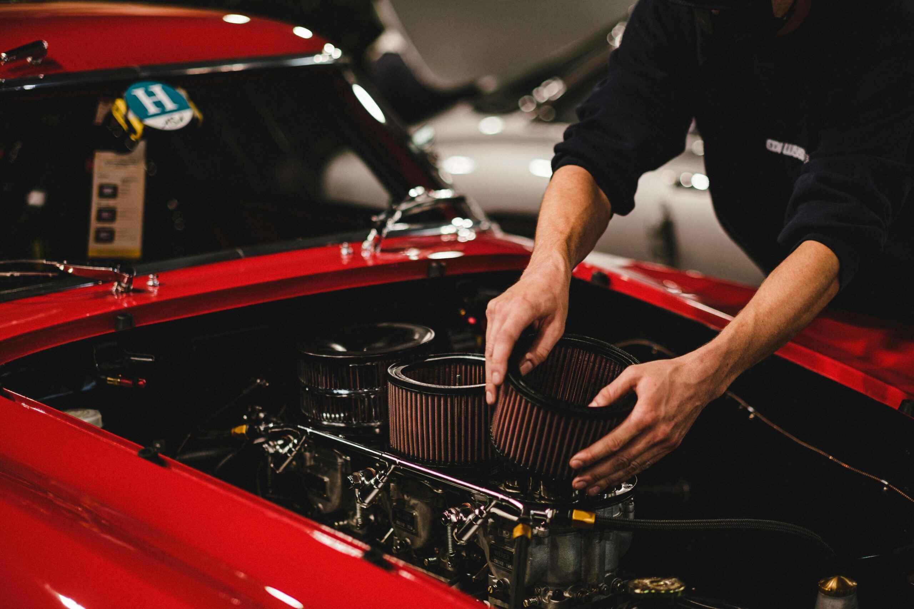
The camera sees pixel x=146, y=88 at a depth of 1.49 m.
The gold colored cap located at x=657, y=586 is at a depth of 0.99 m.
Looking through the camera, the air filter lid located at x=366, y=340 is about 1.32 m away.
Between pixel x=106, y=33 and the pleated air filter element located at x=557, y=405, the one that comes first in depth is the pleated air filter element located at x=557, y=405.
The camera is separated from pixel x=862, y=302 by 1.40 m.
